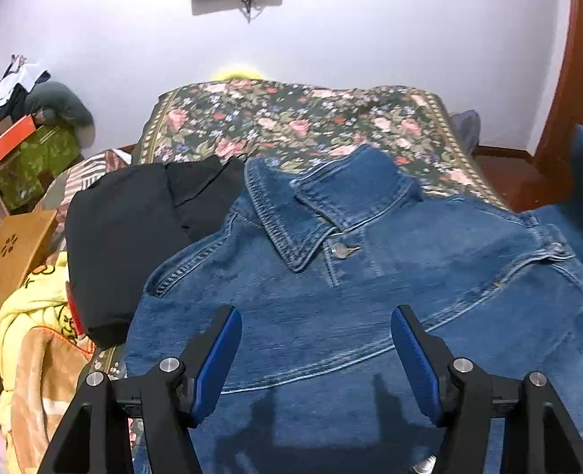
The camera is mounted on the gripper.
> Who's closer to the camera, the blue denim jacket at (361, 274) or the black garment at (136, 238)? Use a full sentence.
Of the blue denim jacket at (361, 274) and the black garment at (136, 238), the shallower in depth is the blue denim jacket.
> how far apart the blue denim jacket at (361, 274) and the floral bedspread at (294, 117)
Use a full sentence.
The blue denim jacket at (361, 274) and the floral bedspread at (294, 117) sit about 44.2 centimeters from each other.
> Can you tell if point (364, 156) is closer to the camera than the floral bedspread at (294, 117)? Write 1 for yes and 0 for no.
1
> What is the distance between the camera and point (242, 340)? Tell me briefly.
The photo places point (242, 340) at a depth of 21.7 centimeters.
> When you look at this photo, can you tell me which of the two, point (466, 347) or point (373, 209), is positioned farther away from the camera that took it? Use a full sentence.
From the camera's viewpoint, the farther of point (466, 347) and point (373, 209) is point (373, 209).
> Distance of point (232, 50) from camera < 60 centimeters? Write 1 for yes and 0 for no.
0
> Check which of point (434, 33) and point (202, 126) is farther from the camera. Use a full sentence.
Seen from the camera, of point (434, 33) and point (202, 126) the further one is point (434, 33).
